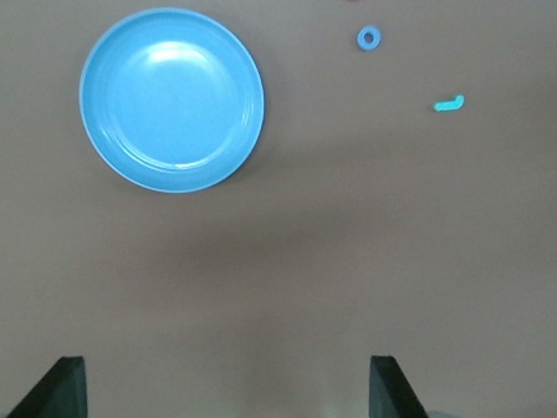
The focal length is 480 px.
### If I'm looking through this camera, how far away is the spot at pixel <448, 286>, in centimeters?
~62.6cm

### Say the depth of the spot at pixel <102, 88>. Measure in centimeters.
~51.0cm

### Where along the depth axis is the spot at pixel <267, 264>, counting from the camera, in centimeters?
~60.0cm

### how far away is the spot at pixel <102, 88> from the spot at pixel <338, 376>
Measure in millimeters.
~469mm

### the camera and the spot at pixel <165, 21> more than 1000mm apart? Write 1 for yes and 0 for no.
0

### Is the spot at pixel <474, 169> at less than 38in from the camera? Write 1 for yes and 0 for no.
1

